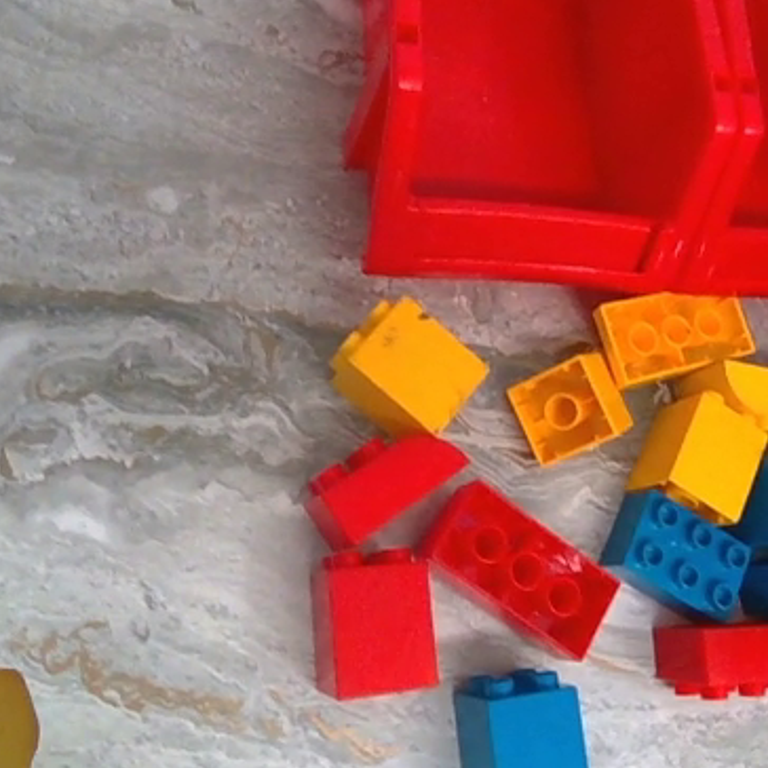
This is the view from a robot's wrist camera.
> To turn away from the single blue brick at pixel (522, 745), should the wrist camera pan right or left? Format: JSON
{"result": "left"}
> Suppose the red brick at pixel (374, 621) is rotated so it points at the single blue brick at pixel (522, 745). Does it then point right or left in the camera's view? Format: JSON
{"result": "right"}
> If this image were a map with north pointing up, which of the single blue brick at pixel (522, 745) or the red brick at pixel (374, 621) would lie further north? Format: JSON
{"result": "the red brick"}
